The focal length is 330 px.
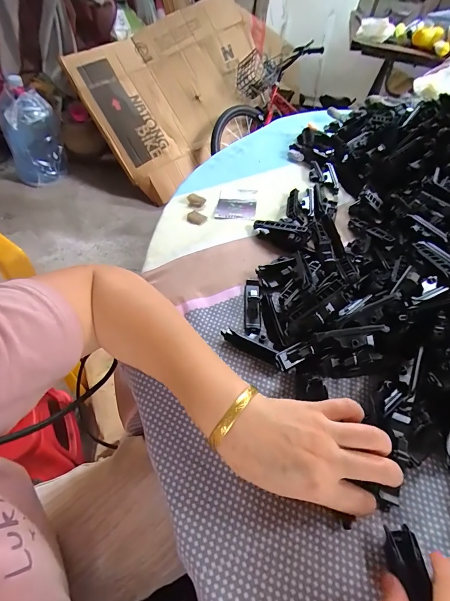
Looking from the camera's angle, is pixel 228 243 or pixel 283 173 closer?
pixel 228 243

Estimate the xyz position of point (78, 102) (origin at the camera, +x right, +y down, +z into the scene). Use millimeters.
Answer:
(-983, -1325, 2198)

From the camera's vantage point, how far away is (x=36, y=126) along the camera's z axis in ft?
6.14

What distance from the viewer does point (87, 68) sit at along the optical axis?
2.04 m

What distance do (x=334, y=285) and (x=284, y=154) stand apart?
0.38 meters

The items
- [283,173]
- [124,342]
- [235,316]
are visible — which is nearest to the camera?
[124,342]

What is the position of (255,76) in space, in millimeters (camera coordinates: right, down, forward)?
(175, -1306, 1917)

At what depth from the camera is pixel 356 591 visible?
0.772 feet

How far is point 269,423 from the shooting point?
0.24 m

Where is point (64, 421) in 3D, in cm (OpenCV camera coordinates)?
(-45.2, 34.1, 92.5)

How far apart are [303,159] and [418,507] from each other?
1.906ft

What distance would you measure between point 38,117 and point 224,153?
1901 mm

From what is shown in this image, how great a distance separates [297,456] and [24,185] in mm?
2494

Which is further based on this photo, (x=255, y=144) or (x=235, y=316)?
(x=255, y=144)

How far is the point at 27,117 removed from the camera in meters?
1.93

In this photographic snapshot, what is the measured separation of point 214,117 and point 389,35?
3.420ft

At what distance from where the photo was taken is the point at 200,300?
38.9 centimetres

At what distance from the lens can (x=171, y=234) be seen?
0.48m

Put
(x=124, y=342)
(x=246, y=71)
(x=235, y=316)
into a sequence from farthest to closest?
(x=246, y=71)
(x=235, y=316)
(x=124, y=342)

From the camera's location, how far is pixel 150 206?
81.94 inches

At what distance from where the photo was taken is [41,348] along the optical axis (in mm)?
260

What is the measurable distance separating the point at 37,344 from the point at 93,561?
221 millimetres

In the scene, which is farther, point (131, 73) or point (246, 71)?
point (131, 73)
